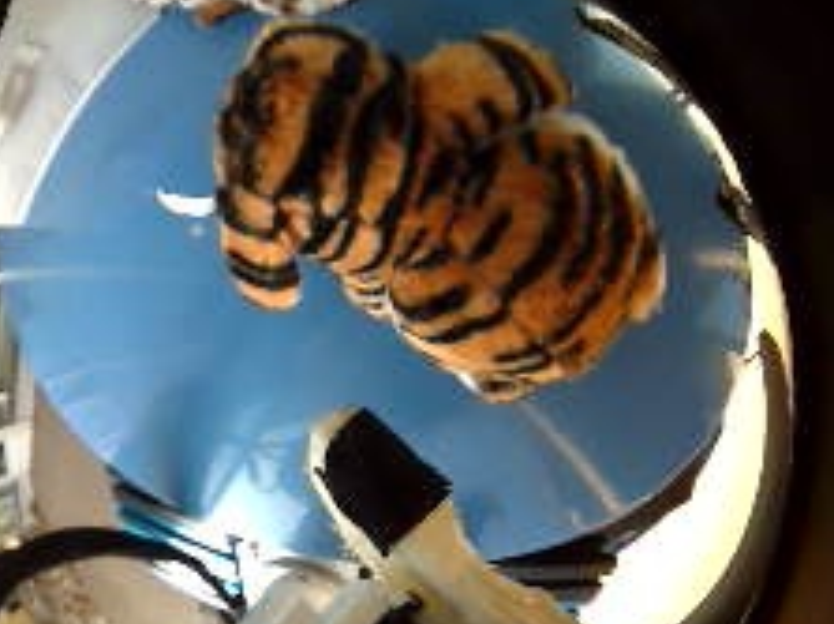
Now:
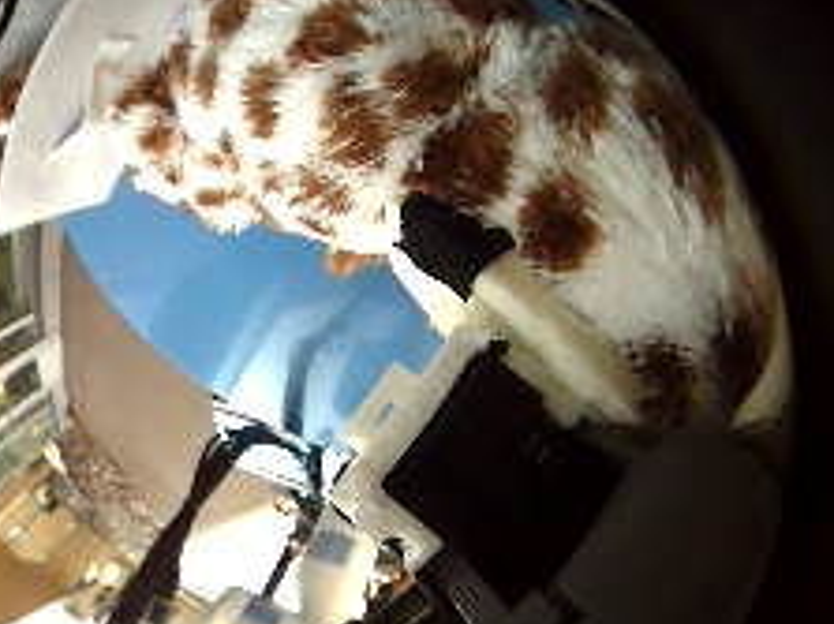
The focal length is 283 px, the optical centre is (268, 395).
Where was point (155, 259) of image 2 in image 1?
[42, 274]
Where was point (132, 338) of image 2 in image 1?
hidden
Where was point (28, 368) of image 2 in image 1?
out of view
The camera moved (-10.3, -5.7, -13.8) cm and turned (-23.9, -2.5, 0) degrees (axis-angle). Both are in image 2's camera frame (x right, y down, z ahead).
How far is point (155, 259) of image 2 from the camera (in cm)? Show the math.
Match in image 1: (42, 274)
Lens distortion: too large to triangulate
Depth ≈ 32.1 cm
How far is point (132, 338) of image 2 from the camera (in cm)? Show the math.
Match in image 1: hidden, so can't triangulate
Depth ≈ 177.8 cm
